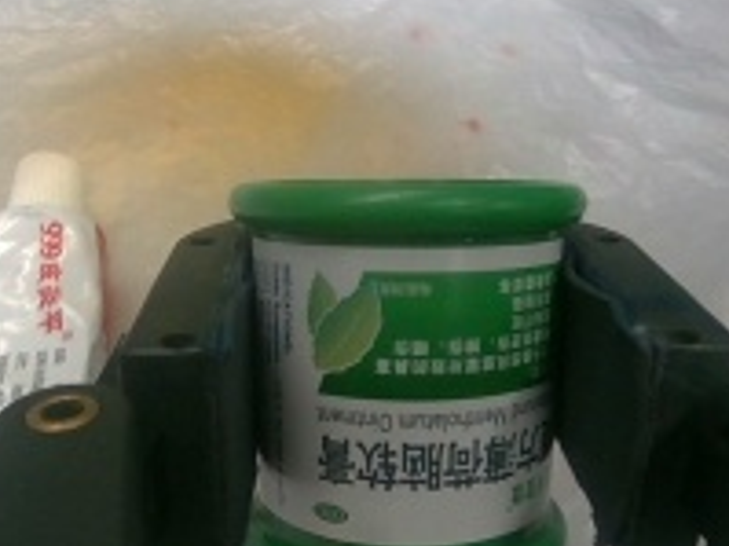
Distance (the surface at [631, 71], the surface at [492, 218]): 17 cm.
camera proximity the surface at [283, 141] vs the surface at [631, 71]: The surface at [283, 141].
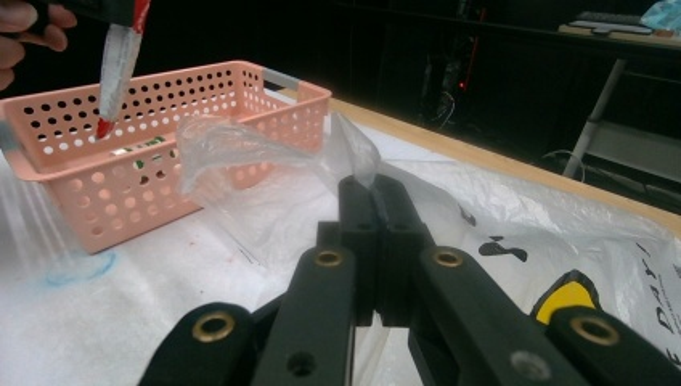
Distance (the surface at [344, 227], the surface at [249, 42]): 133 cm.
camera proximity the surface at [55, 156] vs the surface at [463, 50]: The surface at [55, 156].
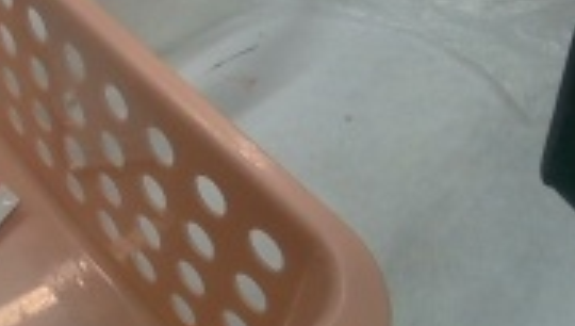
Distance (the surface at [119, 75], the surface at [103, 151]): 3 cm.
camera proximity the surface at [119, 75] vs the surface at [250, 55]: The surface at [119, 75].
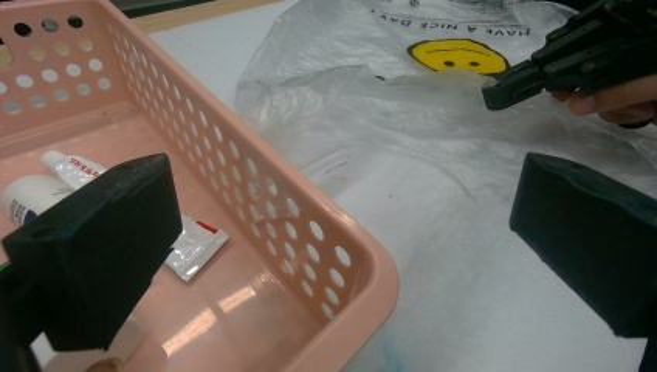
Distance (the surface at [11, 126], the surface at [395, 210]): 28 cm.
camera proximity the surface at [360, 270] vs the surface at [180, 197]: The surface at [360, 270].
